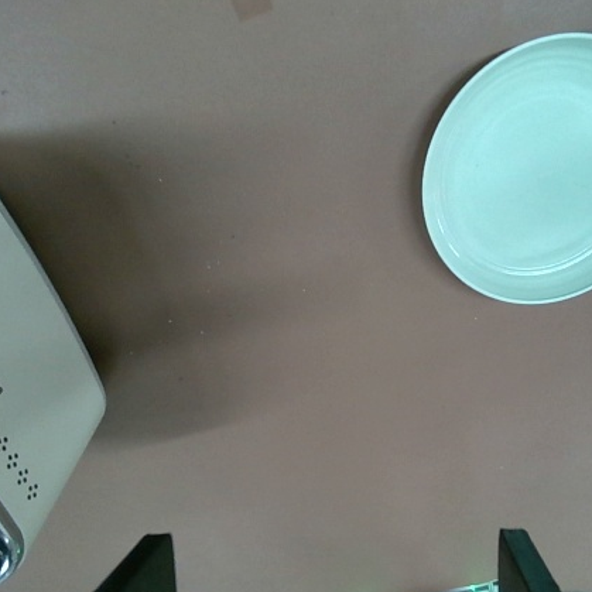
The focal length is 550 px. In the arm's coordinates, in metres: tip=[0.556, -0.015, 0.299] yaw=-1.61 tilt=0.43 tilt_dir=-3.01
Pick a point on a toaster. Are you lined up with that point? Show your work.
Toaster: at (10, 390)
Spot straight below the gripper: (328, 225)
Gap right in the picture: about -0.205 m
Gap up in the picture: about -0.059 m
Picture right, in the arm's axes = (cos(yaw), sin(yaw)) = (cos(-1.61), sin(-1.61)) = (-0.039, -0.999)
Picture up, in the arm's axes = (-sin(yaw), cos(yaw)) = (0.999, -0.039)
Move = gap right * picture right + gap up * picture up = -0.205 * (-0.039, -0.999) + (-0.059) * (0.999, -0.039) = (-0.051, 0.207) m
New position = tip + move = (0.556, -0.015) + (-0.051, 0.207) = (0.505, 0.192) m
Length of the move = sqrt((-0.051)^2 + 0.207^2) = 0.213 m
Lined up (within 0.02 m)? 0.213 >= 0.02, so no
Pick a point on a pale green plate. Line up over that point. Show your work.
Pale green plate: at (557, 153)
Spot straight below the gripper: (328, 225)
Gap right in the picture: about 0.175 m
Gap up in the picture: about 0.050 m
Picture right, in the arm's axes = (cos(yaw), sin(yaw)) = (cos(-1.61), sin(-1.61)) = (-0.039, -0.999)
Picture up, in the arm's axes = (-sin(yaw), cos(yaw)) = (0.999, -0.039)
Move = gap right * picture right + gap up * picture up = 0.175 * (-0.039, -0.999) + 0.050 * (0.999, -0.039) = (0.043, -0.177) m
New position = tip + move = (0.556, -0.015) + (0.043, -0.177) = (0.599, -0.192) m
Length of the move = sqrt(0.043^2 + (-0.177)^2) = 0.182 m
Already lined up (within 0.02 m)? 0.182 >= 0.02, so no
